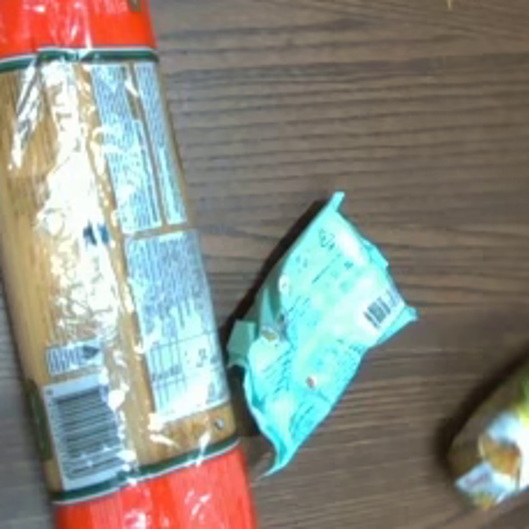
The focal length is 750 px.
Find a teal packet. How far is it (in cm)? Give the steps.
Pixel: (326, 310)
Edges: (258, 291), (352, 373)
Size in pixels = √((352 - 258)² + (373 - 291)²) = 125 px
True size ≈ 6.4 cm
Depth = focal length × true size / size in pixels = 750 × 6.4 / 125 = 38.4 cm
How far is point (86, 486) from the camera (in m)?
0.31
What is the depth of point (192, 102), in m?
0.38
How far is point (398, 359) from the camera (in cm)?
42.2
